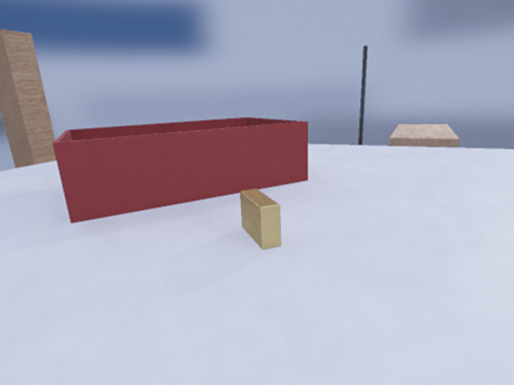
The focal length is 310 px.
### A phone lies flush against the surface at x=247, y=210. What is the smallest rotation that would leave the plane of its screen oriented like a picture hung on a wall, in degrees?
0 deg.

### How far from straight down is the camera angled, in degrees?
73 deg.

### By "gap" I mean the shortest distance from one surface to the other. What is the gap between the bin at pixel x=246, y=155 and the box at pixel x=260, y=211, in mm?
109 millimeters.

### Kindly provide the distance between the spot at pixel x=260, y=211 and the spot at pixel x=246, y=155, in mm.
175 millimeters.

